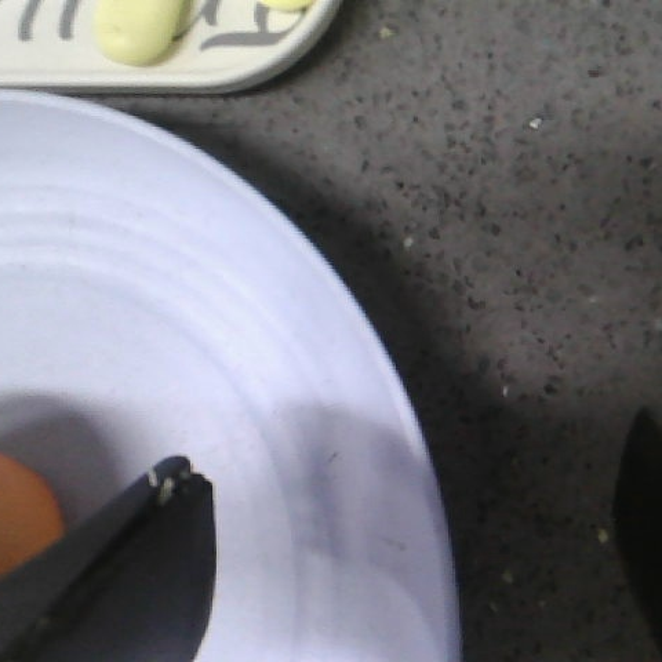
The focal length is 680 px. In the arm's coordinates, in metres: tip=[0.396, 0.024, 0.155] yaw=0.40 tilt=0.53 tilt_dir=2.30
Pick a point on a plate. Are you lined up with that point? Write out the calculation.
Plate: pixel (149, 316)
Going straight down, the gripper lands at: (417, 498)
Error right in the image ≈ -0.068 m
Error up in the image ≈ 0.040 m
Image right, in the arm's axes = (cos(yaw), sin(yaw)) = (cos(0.40), sin(0.40)) = (0.921, 0.389)
Image up, in the arm's axes = (-sin(yaw), cos(yaw)) = (-0.389, 0.921)
Move = error right × image right + error up × image up = -0.068 × (0.921, 0.389) + 0.040 × (-0.389, 0.921) = (-0.078, 0.010) m
New position = tip + move = (0.396, 0.024) + (-0.078, 0.010) = (0.318, 0.034) m
Length of the move = √((-0.078)² + 0.010²) = 0.079 m
Lined up (within 0.02 m)? 0.079 ≥ 0.02, so no
